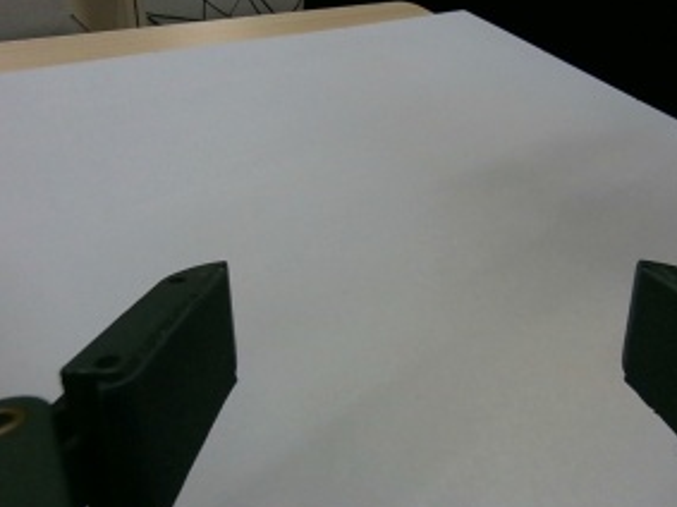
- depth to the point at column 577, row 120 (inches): 18.4
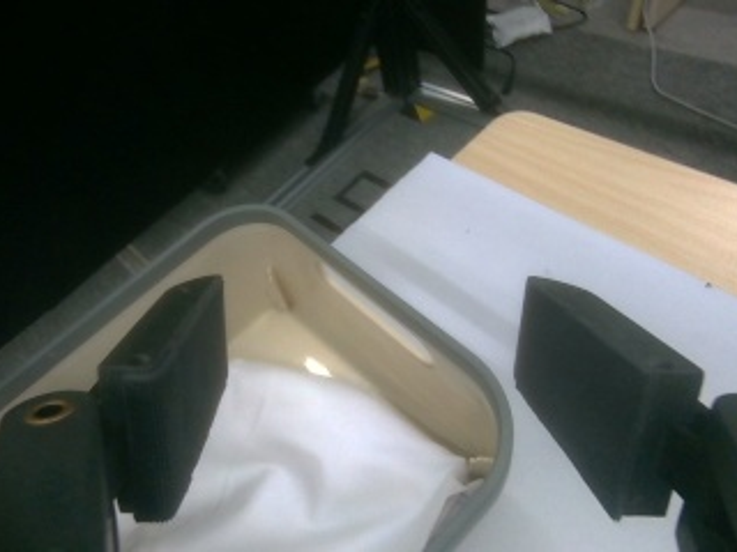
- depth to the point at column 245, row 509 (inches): 9.2
